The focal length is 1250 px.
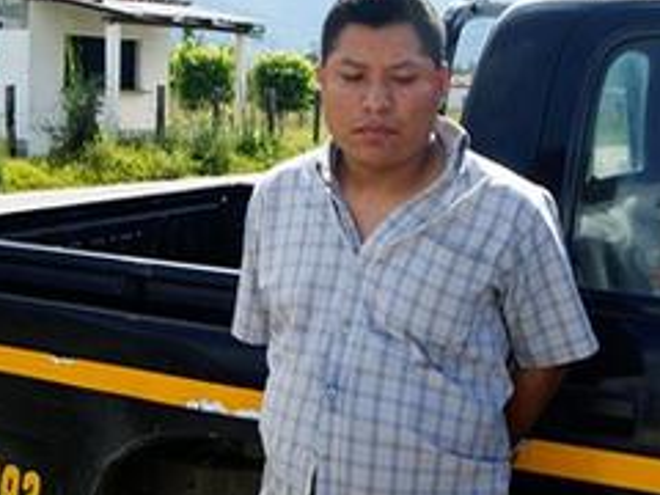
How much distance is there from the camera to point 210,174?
951 inches

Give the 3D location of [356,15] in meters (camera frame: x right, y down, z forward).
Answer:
(0.04, -0.37, 1.99)

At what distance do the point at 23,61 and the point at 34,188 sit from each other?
313 inches

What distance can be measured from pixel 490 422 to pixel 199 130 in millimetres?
23995

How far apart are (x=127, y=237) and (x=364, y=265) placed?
2196mm

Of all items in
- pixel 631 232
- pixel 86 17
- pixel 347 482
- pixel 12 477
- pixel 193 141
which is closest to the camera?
pixel 347 482

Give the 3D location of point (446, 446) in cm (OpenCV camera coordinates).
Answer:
(18, 31, 196)

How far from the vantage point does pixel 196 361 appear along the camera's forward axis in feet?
8.82

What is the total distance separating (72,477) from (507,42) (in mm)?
1389

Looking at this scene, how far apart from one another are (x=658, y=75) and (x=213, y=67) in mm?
37549

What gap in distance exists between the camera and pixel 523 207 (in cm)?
198

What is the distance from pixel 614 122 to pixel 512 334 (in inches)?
26.2

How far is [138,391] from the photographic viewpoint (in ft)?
9.12

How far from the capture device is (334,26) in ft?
6.59

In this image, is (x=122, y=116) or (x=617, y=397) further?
(x=122, y=116)

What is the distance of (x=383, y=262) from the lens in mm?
1969

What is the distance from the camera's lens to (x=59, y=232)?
3848 mm

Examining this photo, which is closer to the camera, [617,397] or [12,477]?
[617,397]

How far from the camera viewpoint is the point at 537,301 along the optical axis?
1.99 metres

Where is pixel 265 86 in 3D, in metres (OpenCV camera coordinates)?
(-1.95, -4.89, 37.90)

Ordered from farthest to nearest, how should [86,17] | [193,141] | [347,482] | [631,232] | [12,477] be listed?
1. [86,17]
2. [193,141]
3. [12,477]
4. [631,232]
5. [347,482]

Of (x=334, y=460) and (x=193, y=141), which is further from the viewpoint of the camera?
(x=193, y=141)

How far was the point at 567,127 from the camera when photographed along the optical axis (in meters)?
2.45
